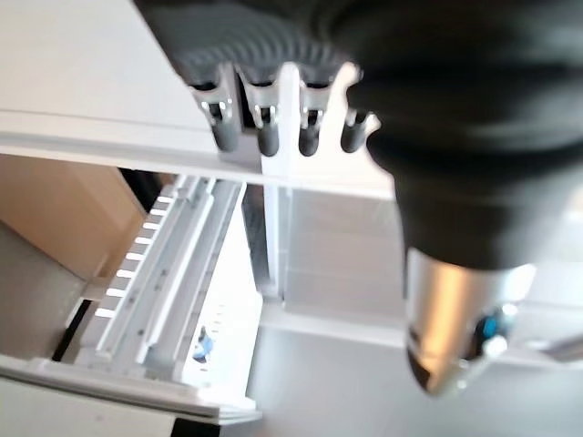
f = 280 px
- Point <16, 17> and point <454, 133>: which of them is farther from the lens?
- point <16, 17>
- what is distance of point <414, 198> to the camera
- 6.2 cm
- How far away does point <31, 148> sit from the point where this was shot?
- 44.6 cm
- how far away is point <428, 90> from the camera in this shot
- 5.0 cm
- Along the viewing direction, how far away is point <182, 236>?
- 44.5 cm
